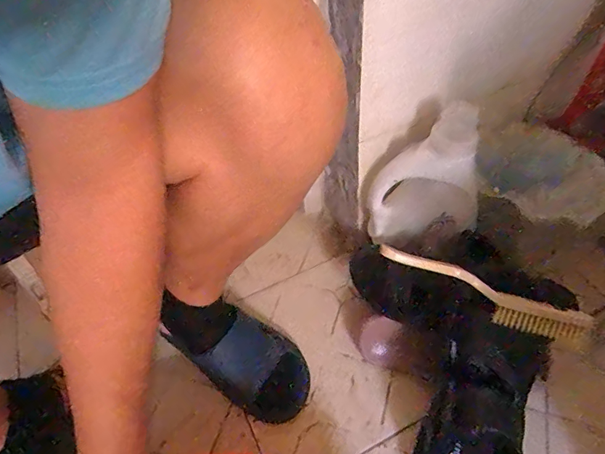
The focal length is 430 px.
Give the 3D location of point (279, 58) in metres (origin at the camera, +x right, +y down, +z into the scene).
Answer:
(-0.014, -0.108, 0.272)

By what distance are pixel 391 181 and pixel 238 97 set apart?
371 millimetres

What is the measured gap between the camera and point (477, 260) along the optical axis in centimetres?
61.8

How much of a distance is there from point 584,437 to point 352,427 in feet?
0.99

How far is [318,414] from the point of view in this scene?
597 mm

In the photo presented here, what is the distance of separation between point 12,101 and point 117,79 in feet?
0.25

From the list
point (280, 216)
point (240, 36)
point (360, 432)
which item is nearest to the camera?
point (240, 36)

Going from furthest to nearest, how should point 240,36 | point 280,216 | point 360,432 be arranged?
point 360,432 → point 280,216 → point 240,36

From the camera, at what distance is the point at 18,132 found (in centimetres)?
27.8

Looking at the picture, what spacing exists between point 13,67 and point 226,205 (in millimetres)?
165

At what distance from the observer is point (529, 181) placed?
1.855 feet

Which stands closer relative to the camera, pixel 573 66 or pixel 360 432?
pixel 573 66

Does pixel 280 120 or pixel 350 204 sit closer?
pixel 280 120

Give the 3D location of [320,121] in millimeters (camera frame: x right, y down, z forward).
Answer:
(13, -74, 297)

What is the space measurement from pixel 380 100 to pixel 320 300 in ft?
1.06

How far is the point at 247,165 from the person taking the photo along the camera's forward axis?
0.31m

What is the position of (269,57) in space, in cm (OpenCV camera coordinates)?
(-2.1, -10.8, 27.0)

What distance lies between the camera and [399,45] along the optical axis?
0.50 meters

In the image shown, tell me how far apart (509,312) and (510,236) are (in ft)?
0.51

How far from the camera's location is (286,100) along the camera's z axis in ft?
0.91

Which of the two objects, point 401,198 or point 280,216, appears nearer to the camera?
point 280,216

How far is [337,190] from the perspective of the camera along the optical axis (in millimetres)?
727

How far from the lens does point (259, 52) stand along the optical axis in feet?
0.87
